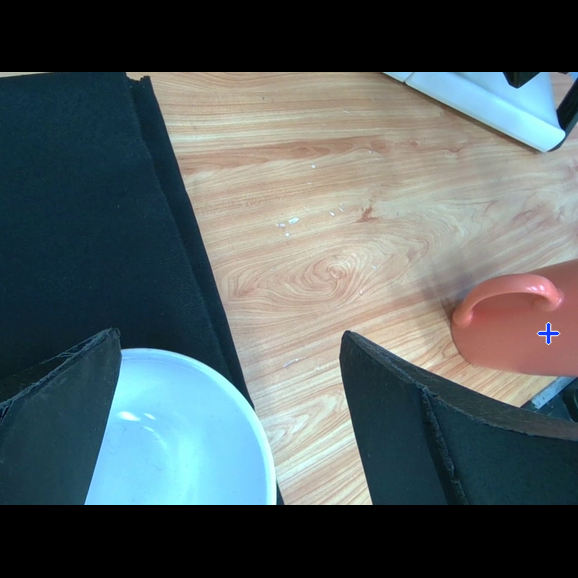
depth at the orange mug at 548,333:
25.8cm
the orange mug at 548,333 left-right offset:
21.1cm right
